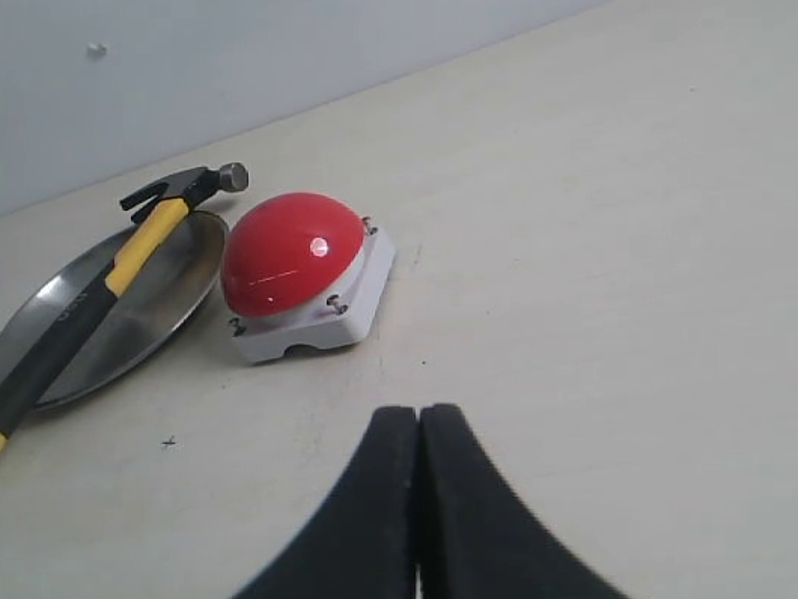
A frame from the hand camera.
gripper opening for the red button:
87 millimetres
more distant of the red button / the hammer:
the hammer
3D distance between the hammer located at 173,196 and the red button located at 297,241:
210 millimetres
